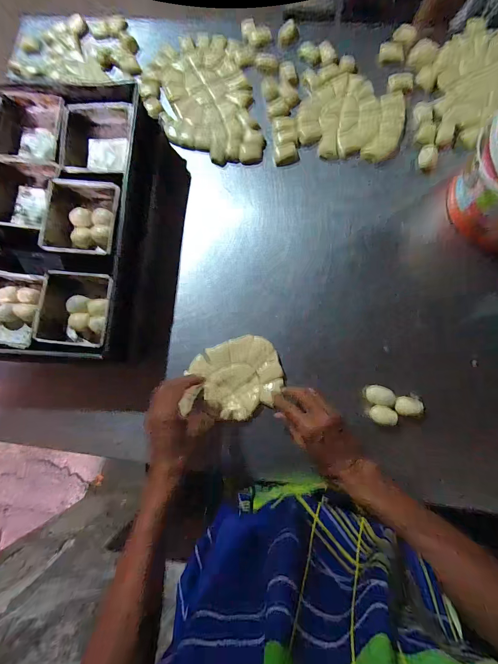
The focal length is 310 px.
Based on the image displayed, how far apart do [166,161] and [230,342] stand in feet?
1.119

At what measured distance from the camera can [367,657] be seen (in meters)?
0.199

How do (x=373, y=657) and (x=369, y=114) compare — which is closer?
(x=373, y=657)

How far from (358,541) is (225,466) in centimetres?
22.3

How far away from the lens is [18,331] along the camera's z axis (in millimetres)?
518

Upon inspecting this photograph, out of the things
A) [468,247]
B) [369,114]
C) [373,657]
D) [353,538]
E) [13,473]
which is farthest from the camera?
[13,473]

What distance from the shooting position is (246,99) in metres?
0.592

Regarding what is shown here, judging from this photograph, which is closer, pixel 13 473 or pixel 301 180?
pixel 301 180

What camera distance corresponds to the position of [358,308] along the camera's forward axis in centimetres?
53.6

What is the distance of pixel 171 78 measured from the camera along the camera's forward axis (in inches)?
24.26

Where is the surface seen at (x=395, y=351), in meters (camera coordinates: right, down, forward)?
(0.250, 0.034, 0.527)

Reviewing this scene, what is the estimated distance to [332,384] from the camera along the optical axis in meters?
0.528

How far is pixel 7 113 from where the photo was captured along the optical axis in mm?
534

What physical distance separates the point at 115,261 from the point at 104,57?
1.627 ft

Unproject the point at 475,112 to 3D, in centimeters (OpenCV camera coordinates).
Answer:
(40.7, -39.4, 55.4)

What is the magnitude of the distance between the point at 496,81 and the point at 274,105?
1.315ft

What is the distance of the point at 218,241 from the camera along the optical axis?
0.564 m

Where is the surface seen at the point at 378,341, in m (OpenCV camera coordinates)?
(0.222, 0.016, 0.528)

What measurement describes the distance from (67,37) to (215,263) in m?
0.588

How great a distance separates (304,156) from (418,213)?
232 millimetres

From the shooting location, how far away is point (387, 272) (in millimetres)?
538

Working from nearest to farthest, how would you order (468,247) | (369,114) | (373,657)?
1. (373,657)
2. (468,247)
3. (369,114)
